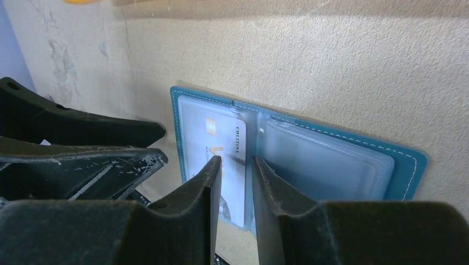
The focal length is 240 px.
From the viewpoint of this photo, the card at pixel (212, 127) is 16.0 cm away.
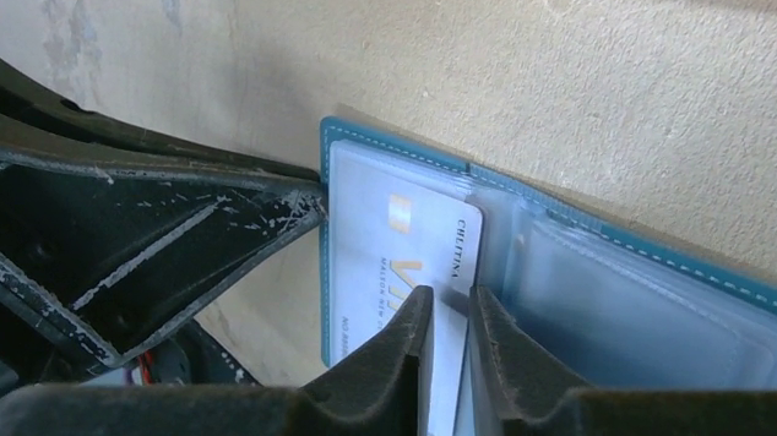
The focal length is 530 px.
From the viewpoint of this photo, the card at pixel (405, 230) is 15.9 cm away.
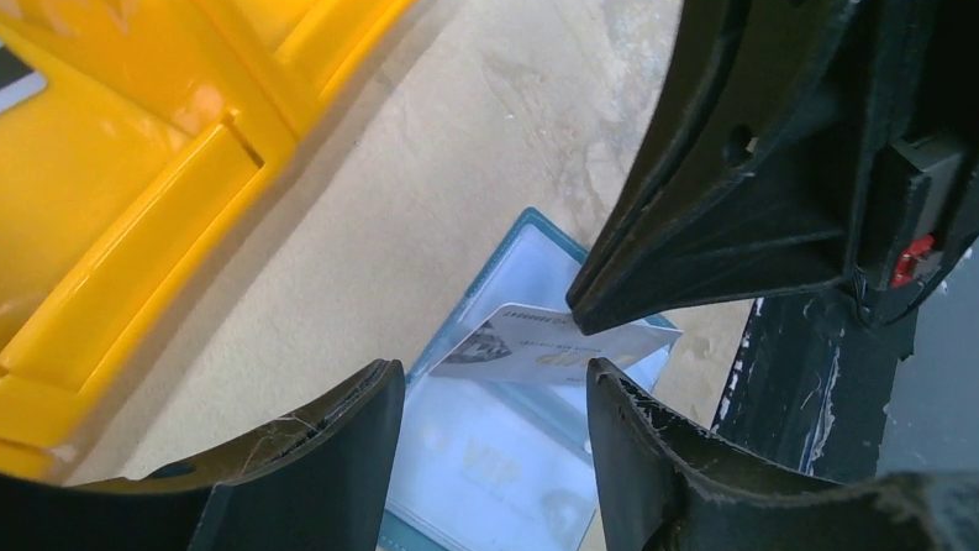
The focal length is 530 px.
From the viewpoint of this photo, the thin card at pixel (529, 346) is 18.7 cm away.
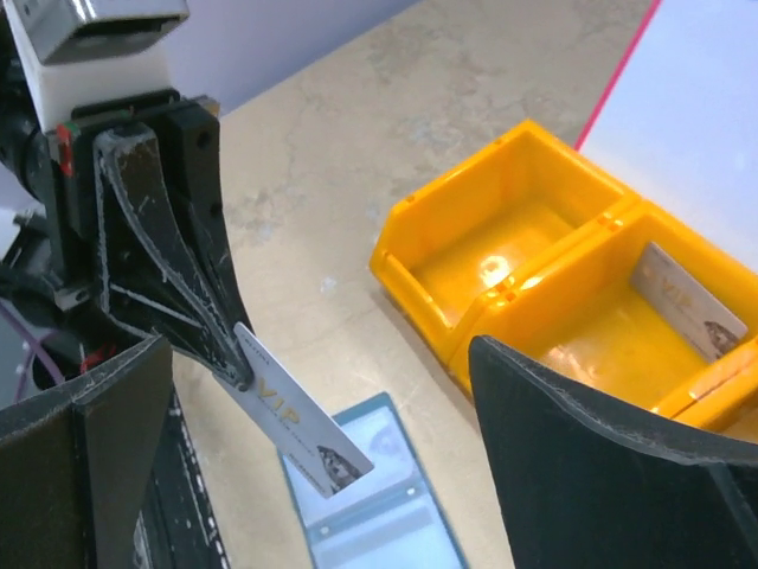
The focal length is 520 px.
From the viewpoint of this photo, the card at pixel (686, 305) is 36.1 cm away.
